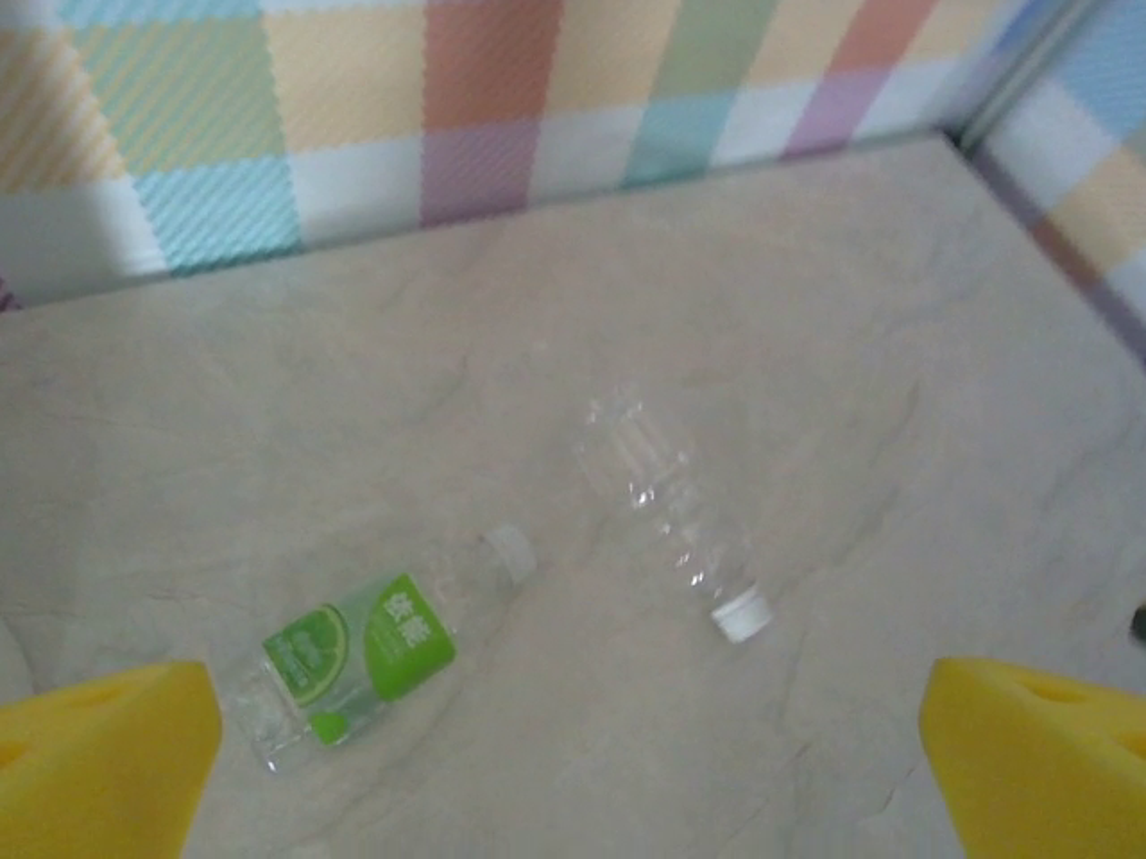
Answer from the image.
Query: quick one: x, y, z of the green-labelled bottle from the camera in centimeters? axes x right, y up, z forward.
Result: (-8.7, -10.3, 32.5)
